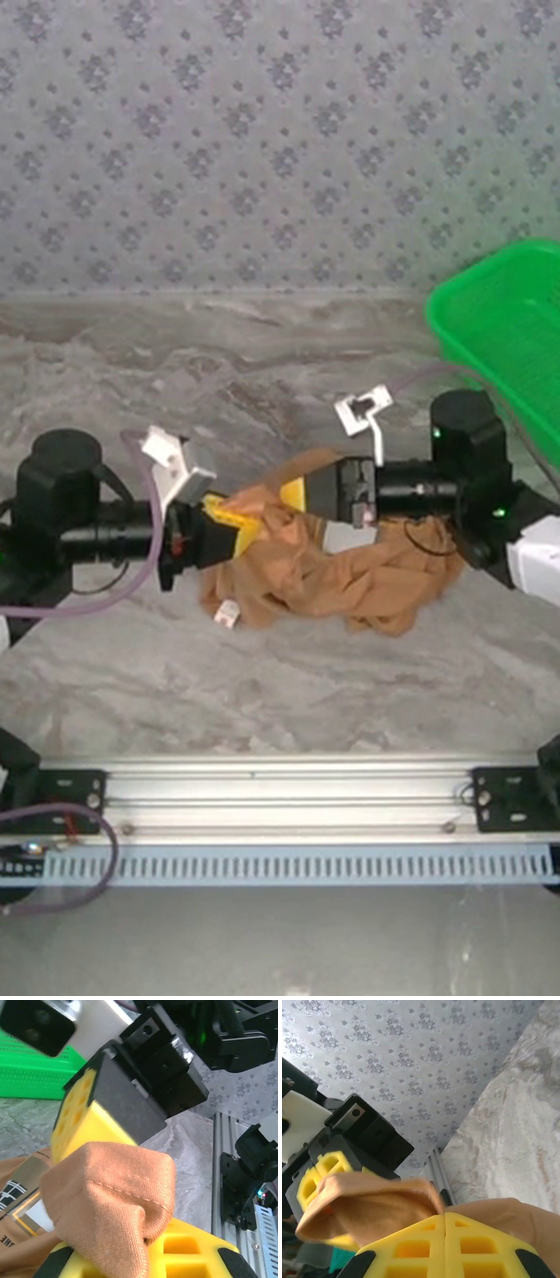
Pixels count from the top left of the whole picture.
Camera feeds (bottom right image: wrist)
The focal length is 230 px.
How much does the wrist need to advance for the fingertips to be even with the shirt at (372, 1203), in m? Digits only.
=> 0.021
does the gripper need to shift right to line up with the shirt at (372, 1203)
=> no
